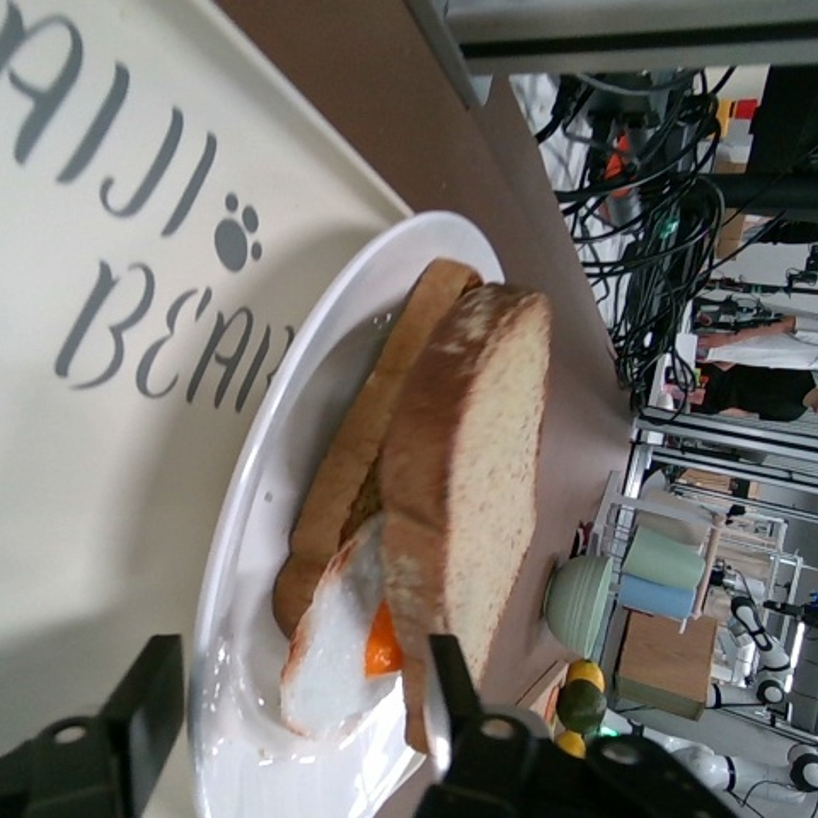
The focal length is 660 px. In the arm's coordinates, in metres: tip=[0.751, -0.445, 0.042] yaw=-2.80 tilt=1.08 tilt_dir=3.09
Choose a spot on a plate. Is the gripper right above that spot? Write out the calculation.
Plate: pixel (256, 767)
Where the gripper would land: (182, 611)
Offset right in the picture ≈ 0.011 m
Offset up in the picture ≈ -0.069 m
Picture right, in the arm's axes = (cos(yaw), sin(yaw)) = (cos(-2.80), sin(-2.80)) = (-0.942, -0.335)
Picture up, in the arm's axes = (-sin(yaw), cos(yaw)) = (0.335, -0.942)
Move = offset right × picture right + offset up × picture up = 0.011 × (-0.942, -0.335) + (-0.069) × (0.335, -0.942) = (-0.033, 0.061) m
Target = tip + move = (0.751, -0.445) + (-0.033, 0.061) = (0.718, -0.384) m
Length of the move = √((-0.033)² + 0.061²) = 0.069 m
Lined up (within 0.02 m)? 0.069 ≥ 0.02, so no
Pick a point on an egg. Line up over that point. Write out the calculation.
Egg: pixel (343, 663)
Where the gripper would land: (182, 611)
Offset right in the picture ≈ 0.041 m
Offset up in the picture ≈ -0.042 m
Picture right, in the arm's axes = (cos(yaw), sin(yaw)) = (cos(-2.80), sin(-2.80)) = (-0.942, -0.335)
Picture up, in the arm's axes = (-sin(yaw), cos(yaw)) = (0.335, -0.942)
Move = offset right × picture right + offset up × picture up = 0.041 × (-0.942, -0.335) + (-0.042) × (0.335, -0.942) = (-0.053, 0.026) m
Target = tip + move = (0.751, -0.445) + (-0.053, 0.026) = (0.698, -0.419) m
Length of the move = √((-0.053)² + 0.026²) = 0.059 m
Lined up before moving (within 0.02 m)? 0.059 ≥ 0.02, so no
